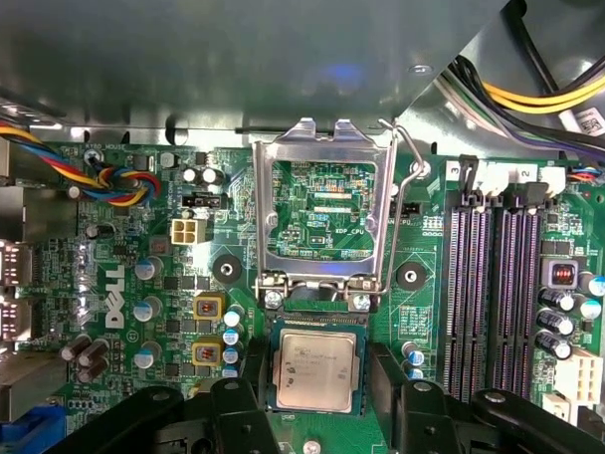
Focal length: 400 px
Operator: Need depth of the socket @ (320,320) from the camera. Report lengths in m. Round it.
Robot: 0.16 m
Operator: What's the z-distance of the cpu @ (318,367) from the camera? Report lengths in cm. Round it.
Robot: 16 cm
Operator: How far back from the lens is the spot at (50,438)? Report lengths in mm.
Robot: 155 mm
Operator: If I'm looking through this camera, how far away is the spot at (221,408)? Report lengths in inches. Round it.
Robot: 4 in
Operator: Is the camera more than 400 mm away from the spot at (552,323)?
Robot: nope
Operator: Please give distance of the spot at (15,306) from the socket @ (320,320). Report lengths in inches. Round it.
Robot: 5 in
